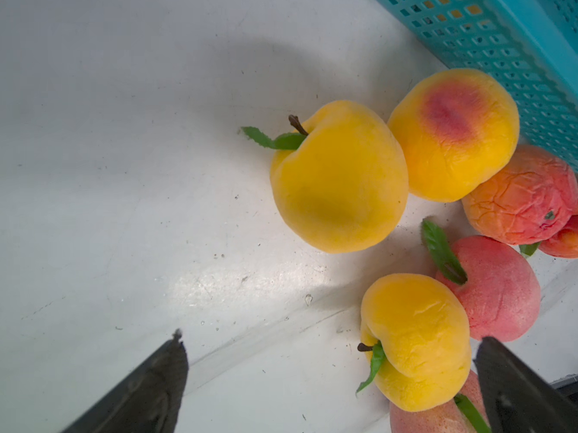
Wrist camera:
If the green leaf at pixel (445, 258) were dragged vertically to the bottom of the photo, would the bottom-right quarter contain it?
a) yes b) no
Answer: a) yes
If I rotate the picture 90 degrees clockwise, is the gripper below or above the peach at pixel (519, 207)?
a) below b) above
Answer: b) above
